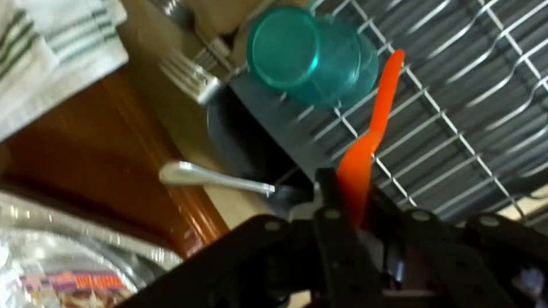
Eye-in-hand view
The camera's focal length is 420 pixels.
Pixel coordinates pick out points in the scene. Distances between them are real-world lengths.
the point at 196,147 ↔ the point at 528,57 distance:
37.1 cm.
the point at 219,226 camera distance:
46.4 cm.
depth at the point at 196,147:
52.7 cm.
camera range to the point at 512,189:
46.5 cm.
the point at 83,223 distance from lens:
40.1 cm.
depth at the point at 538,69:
42.0 cm.
